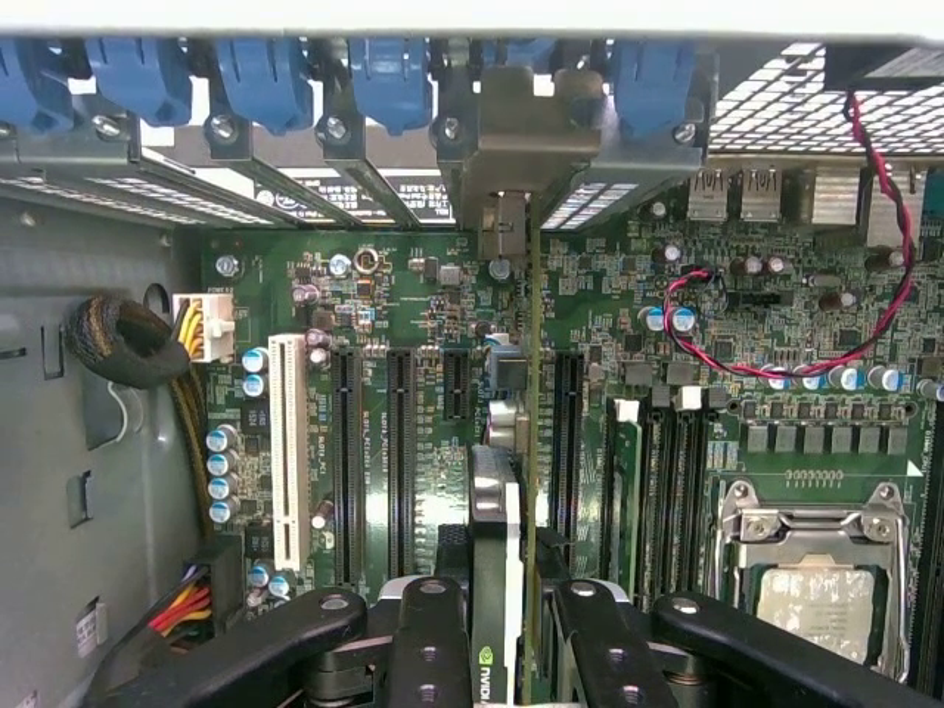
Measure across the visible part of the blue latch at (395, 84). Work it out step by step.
True size ~ 1.2 cm
Opposite edges: (354, 87), (427, 83)
Size in the image = sqrt((427 - 354)**2 + (87 - 83)**2) = 73 px
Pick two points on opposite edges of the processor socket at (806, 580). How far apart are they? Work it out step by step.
True size ~ 7.4 cm
Opposite edges: (708, 579), (904, 581)
Size in the image = sqrt((904 - 708)**2 + (581 - 579)**2) = 196 px
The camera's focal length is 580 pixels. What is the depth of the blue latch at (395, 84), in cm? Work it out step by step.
Depth = focal length * true size / size in the image = 580 * 1.2 / 73 = 9.5 cm
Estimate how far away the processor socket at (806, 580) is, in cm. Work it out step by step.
Depth = focal length * true size / size in the image = 580 * 7.4 / 196 = 21.9 cm
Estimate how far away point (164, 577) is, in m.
0.20
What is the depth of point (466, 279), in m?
0.21
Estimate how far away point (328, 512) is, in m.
0.22
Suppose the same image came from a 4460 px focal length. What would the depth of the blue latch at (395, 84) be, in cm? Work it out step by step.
Depth = focal length * true size / size in the image = 4460 * 1.2 / 73 = 73.3 cm
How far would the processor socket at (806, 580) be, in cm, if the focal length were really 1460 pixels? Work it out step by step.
Depth = focal length * true size / size in the image = 1460 * 7.4 / 196 = 55.1 cm
